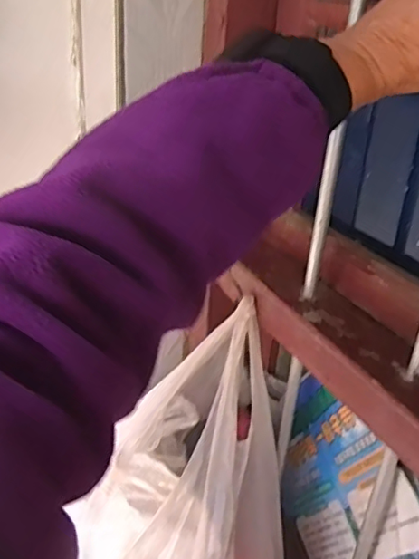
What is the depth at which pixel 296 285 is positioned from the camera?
0.532 meters

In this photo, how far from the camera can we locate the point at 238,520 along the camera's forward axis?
1.725ft

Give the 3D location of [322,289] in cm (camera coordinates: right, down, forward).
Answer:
(10.8, 0.7, 52.8)

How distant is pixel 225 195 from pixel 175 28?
31.2cm

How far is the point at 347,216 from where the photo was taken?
770mm

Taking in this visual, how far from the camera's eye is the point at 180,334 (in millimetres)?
704

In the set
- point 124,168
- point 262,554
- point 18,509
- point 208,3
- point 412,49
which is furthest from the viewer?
point 262,554

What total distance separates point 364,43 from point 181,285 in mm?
191

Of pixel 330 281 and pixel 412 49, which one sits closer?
pixel 412 49

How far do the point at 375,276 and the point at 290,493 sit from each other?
0.311 meters

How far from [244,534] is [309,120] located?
407 millimetres

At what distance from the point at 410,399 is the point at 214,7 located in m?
0.379

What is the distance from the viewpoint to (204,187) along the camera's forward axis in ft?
0.813

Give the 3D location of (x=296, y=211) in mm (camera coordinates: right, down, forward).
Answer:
(93, -75, 581)

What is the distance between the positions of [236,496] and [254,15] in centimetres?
45.1

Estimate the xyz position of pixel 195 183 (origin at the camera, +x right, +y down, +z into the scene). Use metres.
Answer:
(-0.007, -0.045, 0.244)

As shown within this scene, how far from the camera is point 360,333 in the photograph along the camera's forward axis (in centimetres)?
47.4

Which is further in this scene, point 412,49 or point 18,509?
point 412,49

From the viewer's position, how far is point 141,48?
48.3 centimetres

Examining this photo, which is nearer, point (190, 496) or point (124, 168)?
point (124, 168)

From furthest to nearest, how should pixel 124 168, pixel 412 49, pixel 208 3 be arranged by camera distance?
pixel 208 3, pixel 412 49, pixel 124 168

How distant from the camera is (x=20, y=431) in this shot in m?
0.174

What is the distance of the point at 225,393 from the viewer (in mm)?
533
